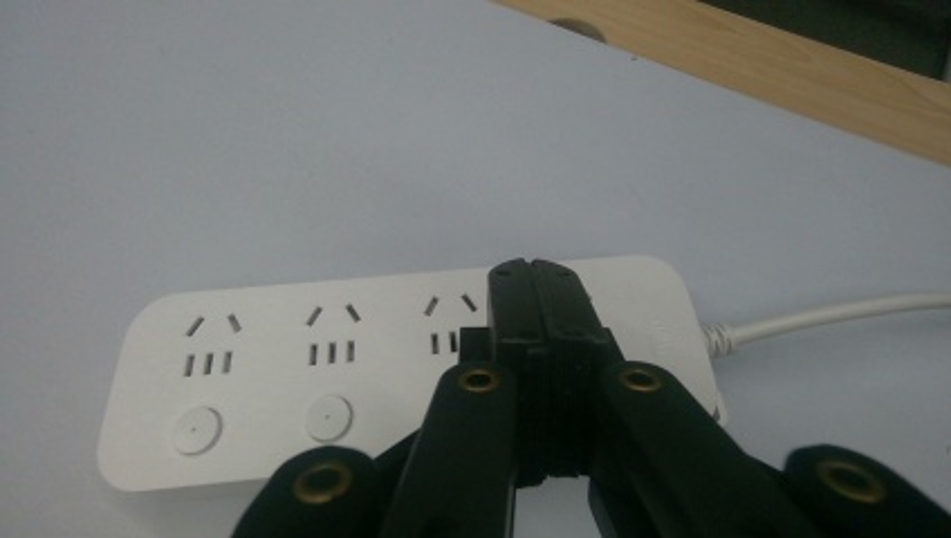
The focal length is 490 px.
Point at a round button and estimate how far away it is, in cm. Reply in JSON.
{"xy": [328, 420], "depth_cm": 15.7}
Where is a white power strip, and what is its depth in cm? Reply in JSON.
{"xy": [265, 373], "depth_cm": 16.4}
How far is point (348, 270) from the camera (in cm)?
21.9
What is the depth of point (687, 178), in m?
0.244
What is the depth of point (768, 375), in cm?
19.8
